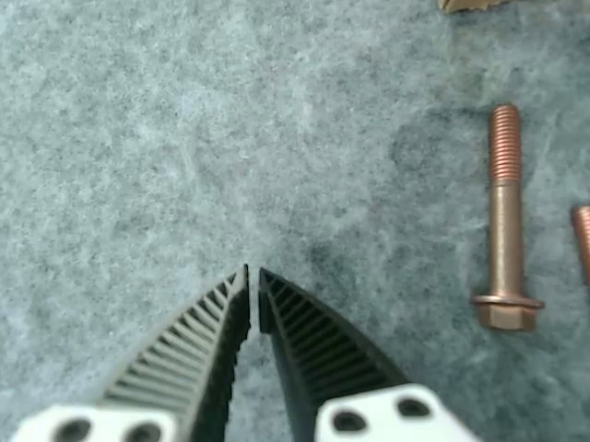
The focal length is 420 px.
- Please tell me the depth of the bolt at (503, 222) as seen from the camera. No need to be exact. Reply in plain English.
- The distance from the camera to the bolt at (503, 222) is 13 cm.
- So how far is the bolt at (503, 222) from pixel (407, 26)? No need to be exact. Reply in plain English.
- Between the bolt at (503, 222) and pixel (407, 26), the distance is 8 cm.
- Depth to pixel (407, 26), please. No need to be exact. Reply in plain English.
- Pixel (407, 26) appears at a camera distance of 16 cm.
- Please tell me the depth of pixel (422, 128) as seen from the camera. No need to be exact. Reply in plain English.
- Measured from the camera, pixel (422, 128) is 15 cm away.
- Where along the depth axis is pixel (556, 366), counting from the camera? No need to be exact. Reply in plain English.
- The estimated depth of pixel (556, 366) from the camera is 13 cm.
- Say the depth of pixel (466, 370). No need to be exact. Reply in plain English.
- The distance between the lens and pixel (466, 370) is 13 cm.
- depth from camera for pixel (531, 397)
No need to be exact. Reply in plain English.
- From the lens, pixel (531, 397) is about 13 cm away.
